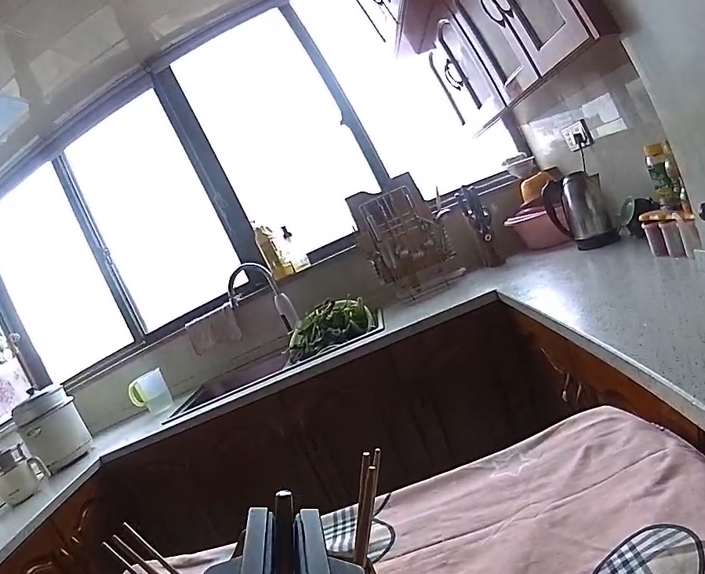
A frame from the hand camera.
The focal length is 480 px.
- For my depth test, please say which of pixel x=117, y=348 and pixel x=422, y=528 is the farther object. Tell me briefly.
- That's pixel x=117, y=348.
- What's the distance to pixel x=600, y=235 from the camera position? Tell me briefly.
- 1.29 m.
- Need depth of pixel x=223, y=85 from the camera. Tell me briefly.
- Pixel x=223, y=85 sits about 2.06 m away.
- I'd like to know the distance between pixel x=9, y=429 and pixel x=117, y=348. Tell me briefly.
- About 0.71 m, straight-line.
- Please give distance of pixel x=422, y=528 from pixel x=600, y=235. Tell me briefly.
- About 1.11 m.
